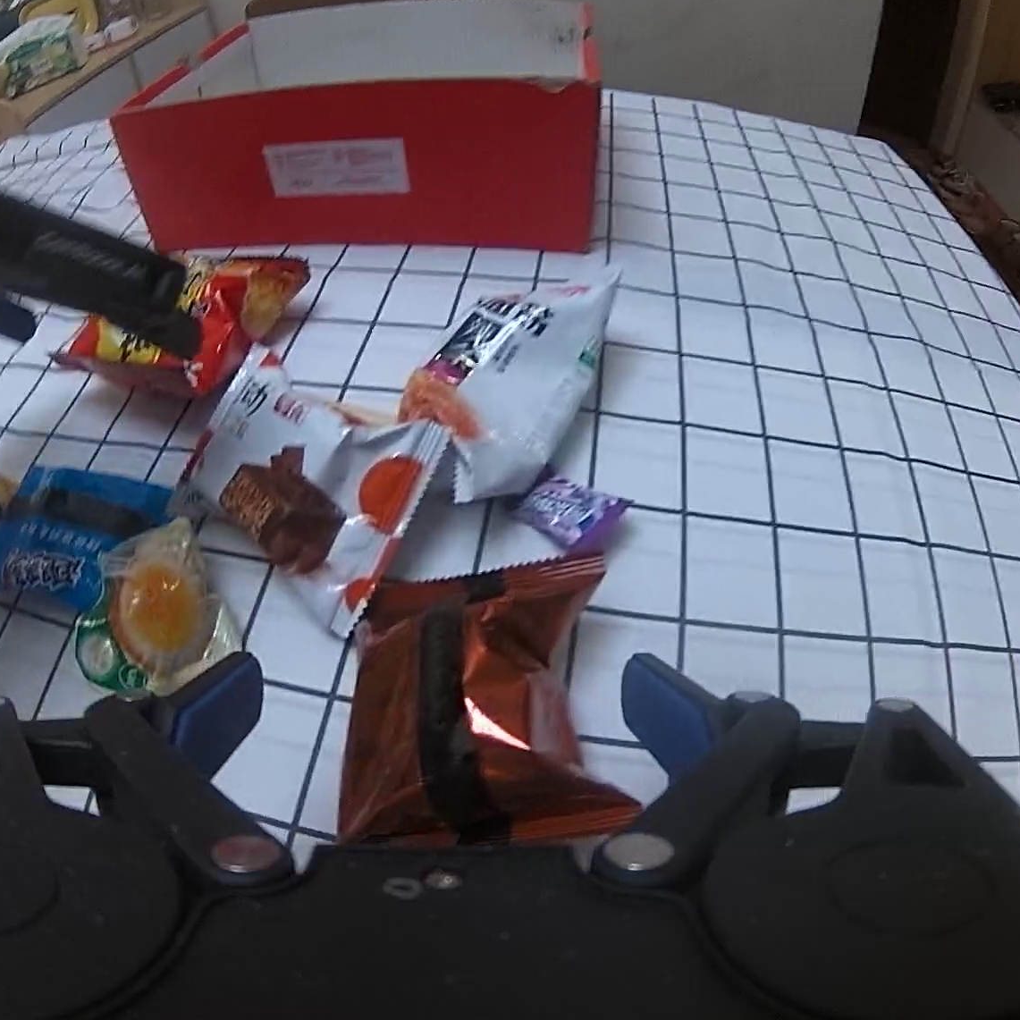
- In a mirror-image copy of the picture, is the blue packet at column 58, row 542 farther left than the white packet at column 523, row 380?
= no
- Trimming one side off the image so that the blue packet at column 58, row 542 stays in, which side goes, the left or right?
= right
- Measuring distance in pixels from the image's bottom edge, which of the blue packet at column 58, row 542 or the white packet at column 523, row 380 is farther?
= the white packet
